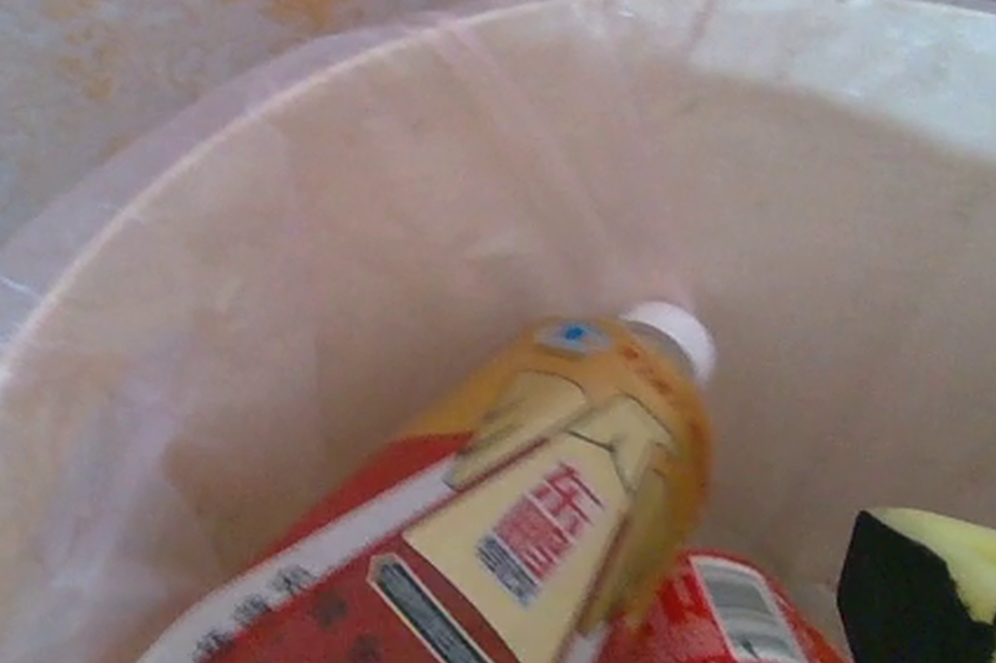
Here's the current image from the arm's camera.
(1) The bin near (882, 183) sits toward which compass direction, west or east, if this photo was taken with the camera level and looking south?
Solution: West
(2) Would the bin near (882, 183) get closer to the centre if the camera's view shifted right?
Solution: Yes
